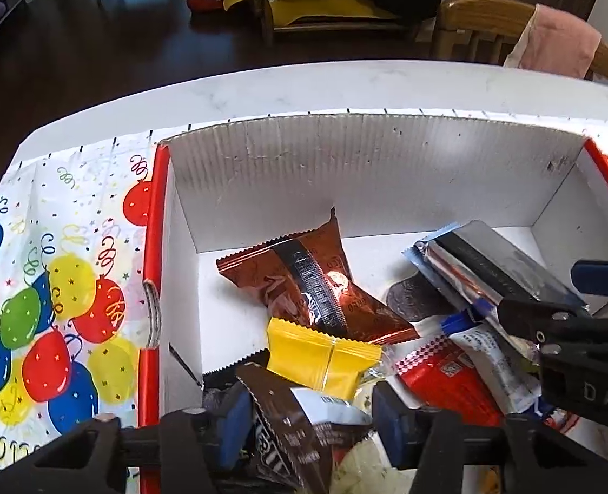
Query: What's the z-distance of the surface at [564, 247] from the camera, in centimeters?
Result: The camera is 26.4 cm from the surface at [564, 247].
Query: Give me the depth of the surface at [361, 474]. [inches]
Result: It's 6.7 in away.
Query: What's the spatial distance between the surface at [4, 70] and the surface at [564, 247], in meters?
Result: approx 3.002 m
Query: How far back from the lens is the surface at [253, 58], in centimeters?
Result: 175.5 cm, roughly.
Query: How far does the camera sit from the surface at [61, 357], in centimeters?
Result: About 23.8 cm.
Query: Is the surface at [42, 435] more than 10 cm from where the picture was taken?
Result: yes
